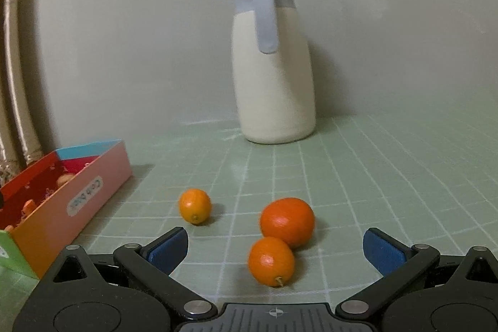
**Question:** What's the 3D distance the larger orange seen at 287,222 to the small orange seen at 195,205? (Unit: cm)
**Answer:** 9.3

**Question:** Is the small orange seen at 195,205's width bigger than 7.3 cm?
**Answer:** No.

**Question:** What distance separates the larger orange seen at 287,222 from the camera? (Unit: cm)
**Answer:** 18.6

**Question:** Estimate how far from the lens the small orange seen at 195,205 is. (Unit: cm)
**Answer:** 23.2

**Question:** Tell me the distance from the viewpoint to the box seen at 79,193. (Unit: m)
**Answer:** 0.242

